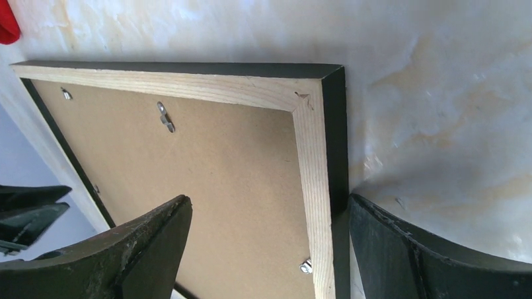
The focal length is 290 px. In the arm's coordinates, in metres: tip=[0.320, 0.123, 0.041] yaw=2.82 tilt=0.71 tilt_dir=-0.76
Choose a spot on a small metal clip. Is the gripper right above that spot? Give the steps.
Small metal clip: at (164, 118)
Going straight down, the gripper lands at: (290, 181)
Gap right in the picture ≈ -0.115 m
Gap up in the picture ≈ 0.006 m
Picture right, in the arm's axes = (cos(yaw), sin(yaw)) = (cos(2.82), sin(2.82)) = (-0.949, 0.316)
Picture up, in the arm's axes = (-sin(yaw), cos(yaw)) = (-0.316, -0.949)
Move = gap right × picture right + gap up × picture up = -0.115 × (-0.949, 0.316) + 0.006 × (-0.316, -0.949) = (0.107, -0.042) m
New position = tip + move = (0.320, 0.123) + (0.107, -0.042) = (0.427, 0.081) m
Length of the move = √(0.107² + (-0.042)²) = 0.115 m
Lined up (within 0.02 m)? 0.115 ≥ 0.02, so no
